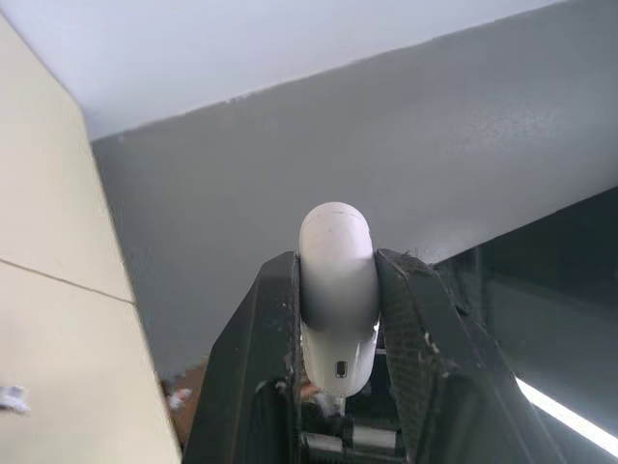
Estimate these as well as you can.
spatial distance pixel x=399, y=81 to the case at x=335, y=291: 900 mm
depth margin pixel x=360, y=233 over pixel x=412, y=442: 25 mm
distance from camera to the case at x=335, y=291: 85 mm
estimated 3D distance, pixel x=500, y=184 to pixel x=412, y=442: 904 mm
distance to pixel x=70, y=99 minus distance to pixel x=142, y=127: -140 mm
